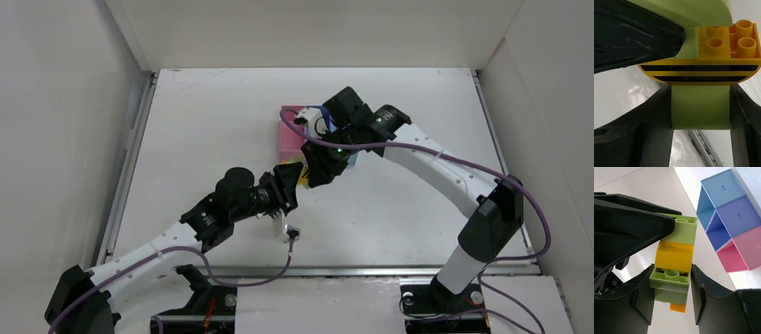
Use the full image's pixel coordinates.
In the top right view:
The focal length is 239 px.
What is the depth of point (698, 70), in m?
0.120
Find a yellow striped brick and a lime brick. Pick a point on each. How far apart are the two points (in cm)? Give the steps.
Yellow striped brick: pixel (710, 63), depth ≈ 11.5 cm
Lime brick: pixel (701, 112), depth ≈ 13.1 cm
Offset in the image plane ≈ 2.8 cm
Depth offset = 13.1 - 11.5 = 1.6 cm
Distance = sqrt(offset in the image plane^2 + depth offset^2) = sqrt(2.8^2 + 1.6^2) = 3.2 cm
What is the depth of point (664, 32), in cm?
9.2
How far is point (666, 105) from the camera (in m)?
0.114
